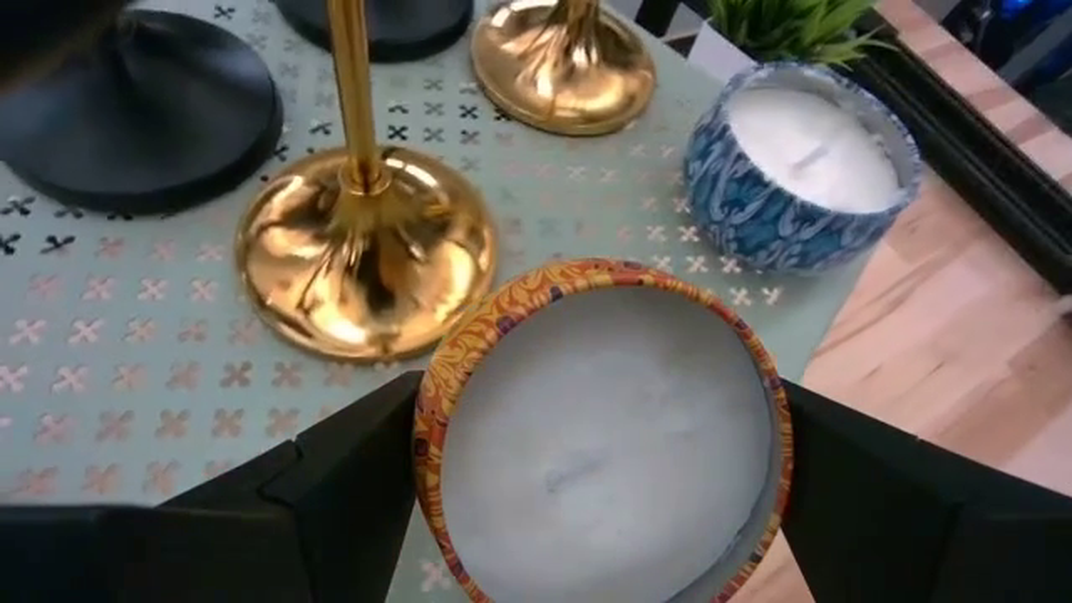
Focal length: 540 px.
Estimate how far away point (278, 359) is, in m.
0.133
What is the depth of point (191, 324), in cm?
13.2
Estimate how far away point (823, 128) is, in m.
0.165
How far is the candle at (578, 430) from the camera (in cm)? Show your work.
Actual size ≈ 6.0 cm
Edge pixels: (414, 430), (791, 430)
Size in the image = 791 − 414 = 377 px
Depth = focal length × actual size ÷ size in the image = 540 × 6.0 ÷ 377 = 8.6 cm
